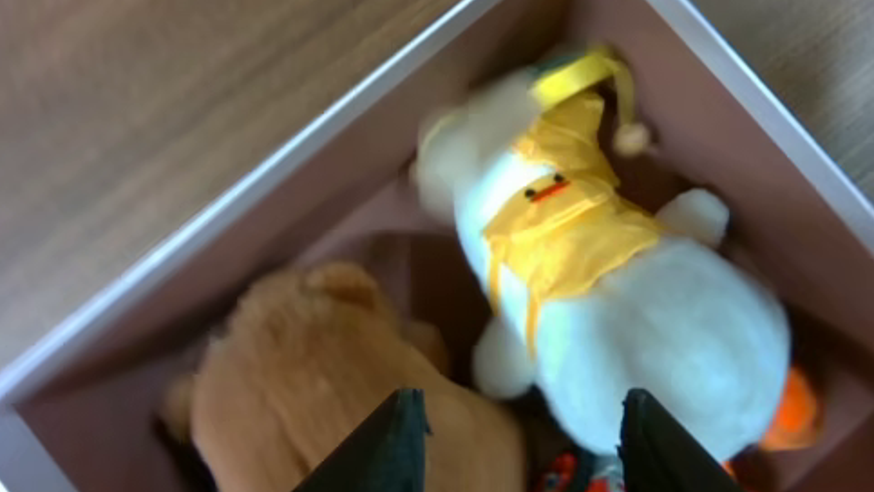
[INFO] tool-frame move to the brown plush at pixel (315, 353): 5.4 cm to the left; 2.9 cm down; 5.0 cm forward
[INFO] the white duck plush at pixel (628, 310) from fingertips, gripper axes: 2.9 cm to the right; 2.4 cm down; 6.2 cm forward
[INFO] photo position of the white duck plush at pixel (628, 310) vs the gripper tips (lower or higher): higher
